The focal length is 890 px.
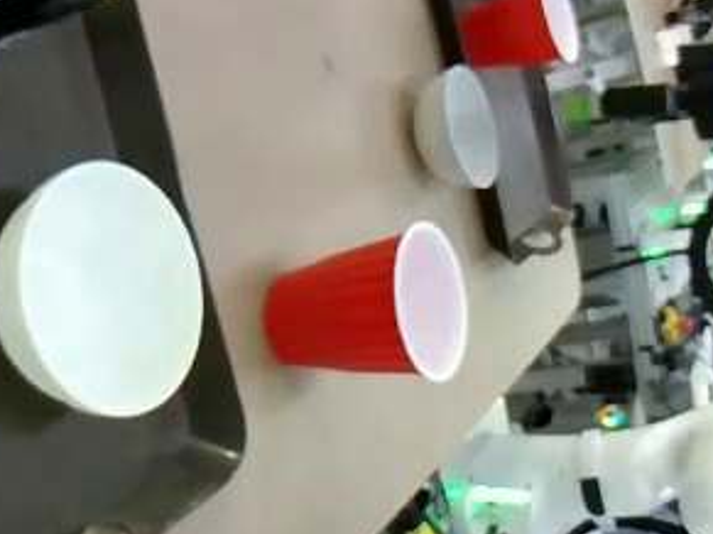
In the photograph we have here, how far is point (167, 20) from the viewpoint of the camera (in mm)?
520

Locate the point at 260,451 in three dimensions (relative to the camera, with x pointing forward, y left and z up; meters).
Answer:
(0.544, 0.059, -0.115)

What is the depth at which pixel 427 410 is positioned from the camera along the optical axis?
761 mm

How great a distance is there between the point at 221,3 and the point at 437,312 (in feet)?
0.822

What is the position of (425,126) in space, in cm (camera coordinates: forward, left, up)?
(79.8, -6.3, 12.7)

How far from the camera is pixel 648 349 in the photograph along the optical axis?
2.584 metres

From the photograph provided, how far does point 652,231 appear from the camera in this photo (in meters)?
2.547

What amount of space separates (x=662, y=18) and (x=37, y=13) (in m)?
2.444

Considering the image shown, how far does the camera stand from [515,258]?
95.7 cm

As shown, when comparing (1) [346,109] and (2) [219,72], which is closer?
(2) [219,72]

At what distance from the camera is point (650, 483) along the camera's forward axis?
1.025 meters

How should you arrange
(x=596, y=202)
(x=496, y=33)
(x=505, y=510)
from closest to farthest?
1. (x=496, y=33)
2. (x=505, y=510)
3. (x=596, y=202)

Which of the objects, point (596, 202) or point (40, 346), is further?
point (596, 202)

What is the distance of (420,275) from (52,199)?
0.934 ft

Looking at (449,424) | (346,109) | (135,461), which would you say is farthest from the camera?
(449,424)

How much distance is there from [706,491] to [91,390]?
82.8 cm

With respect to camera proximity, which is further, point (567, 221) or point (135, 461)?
point (567, 221)

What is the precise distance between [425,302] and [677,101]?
322 mm

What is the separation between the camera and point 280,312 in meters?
0.562

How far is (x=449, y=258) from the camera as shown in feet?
1.882

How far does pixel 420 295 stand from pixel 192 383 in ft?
0.561

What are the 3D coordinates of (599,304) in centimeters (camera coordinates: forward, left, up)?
(280.0, -78.4, -12.0)

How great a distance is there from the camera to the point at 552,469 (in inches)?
42.73
